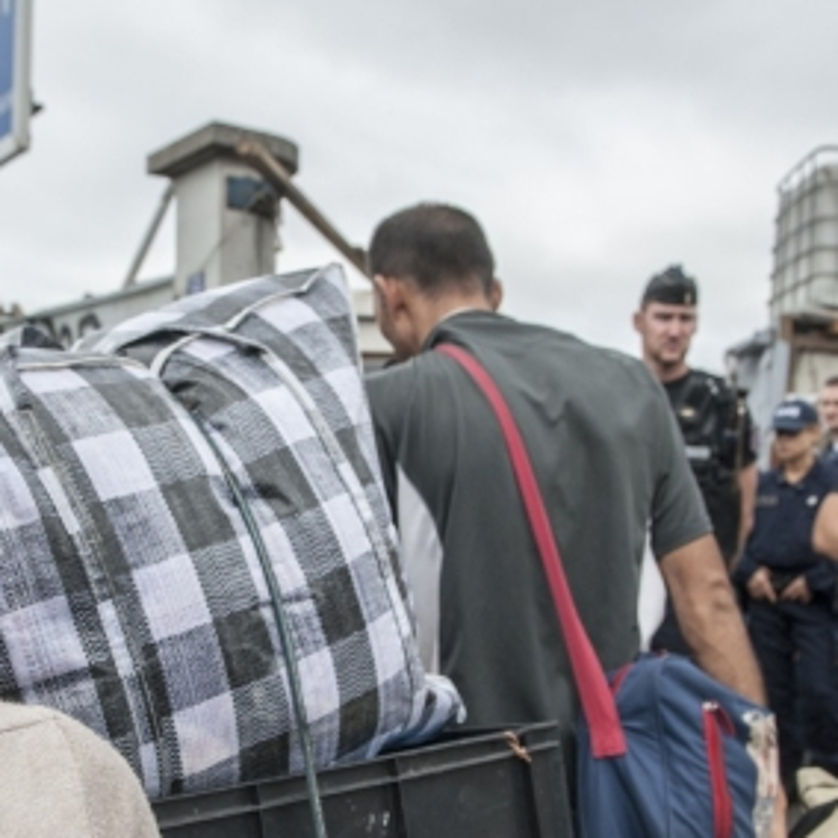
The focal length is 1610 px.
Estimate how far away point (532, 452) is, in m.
2.093
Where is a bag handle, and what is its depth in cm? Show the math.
Position in the image: (553, 568)
Edge pixels: (452, 343), (618, 756)
Apparent size = sqrt((618 - 452)**2 + (756 - 343)**2) = 445 px
Actual size ~ 53.4 cm
Distance = focal length * actual size / apparent size = 1610 * 53.4 / 445 = 193.2 cm
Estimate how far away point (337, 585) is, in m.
1.354
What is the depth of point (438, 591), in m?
2.096
